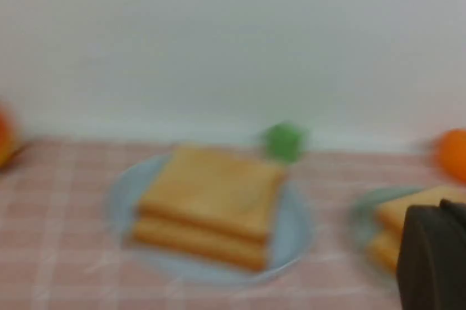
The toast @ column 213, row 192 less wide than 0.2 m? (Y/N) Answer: Y
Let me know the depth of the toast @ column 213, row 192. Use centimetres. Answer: 42.5 cm
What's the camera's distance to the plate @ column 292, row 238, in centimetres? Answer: 44.6 cm
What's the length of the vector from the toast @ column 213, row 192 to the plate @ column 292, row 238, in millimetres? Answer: 85 mm
